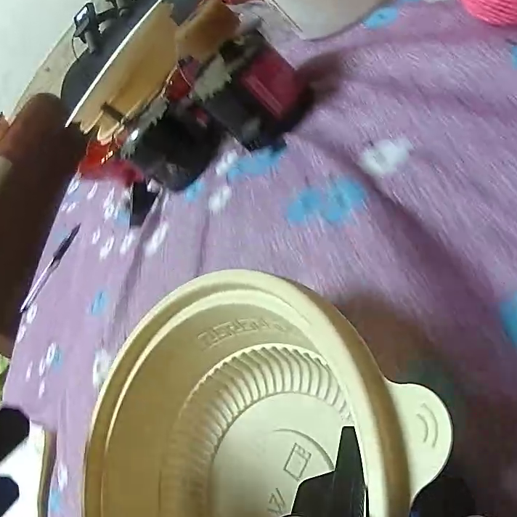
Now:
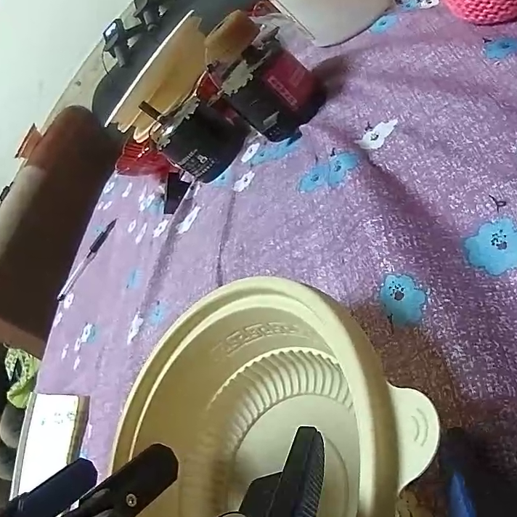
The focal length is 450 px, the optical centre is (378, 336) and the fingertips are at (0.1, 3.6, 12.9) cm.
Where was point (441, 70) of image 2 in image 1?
[462, 80]
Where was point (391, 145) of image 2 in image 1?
[404, 175]
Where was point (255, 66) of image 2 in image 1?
[234, 65]
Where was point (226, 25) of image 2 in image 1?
[201, 15]
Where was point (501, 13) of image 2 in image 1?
out of view
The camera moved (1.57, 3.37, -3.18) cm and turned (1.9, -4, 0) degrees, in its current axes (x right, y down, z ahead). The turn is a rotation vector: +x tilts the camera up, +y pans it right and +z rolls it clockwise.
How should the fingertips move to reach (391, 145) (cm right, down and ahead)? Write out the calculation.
Match in image 1: (404, 175)
Lens distortion: too large to triangulate
Depth by eye ≈ 21.4 cm
Right of the camera ≈ 0.7 cm
Down from the camera ≈ -9.7 cm
From the fingertips = (right, down, depth) − fingertips = (0.7, -9.7, 21.4) − (0.1, 3.6, 12.9) = (0.6, -13.3, 8.5) cm
Between the fingers? no
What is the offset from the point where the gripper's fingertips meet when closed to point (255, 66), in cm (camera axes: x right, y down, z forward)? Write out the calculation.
Match in image 1: (234, 65)
Lens distortion: too large to triangulate
Depth by eye ≈ 24.5 cm
Right of the camera ≈ -8.0 cm
Down from the camera ≈ -17.5 cm
From the fingertips = (right, down, depth) − fingertips = (-8.0, -17.5, 24.5) − (0.1, 3.6, 12.9) = (-8.1, -21.1, 11.6) cm
Between the fingers? no
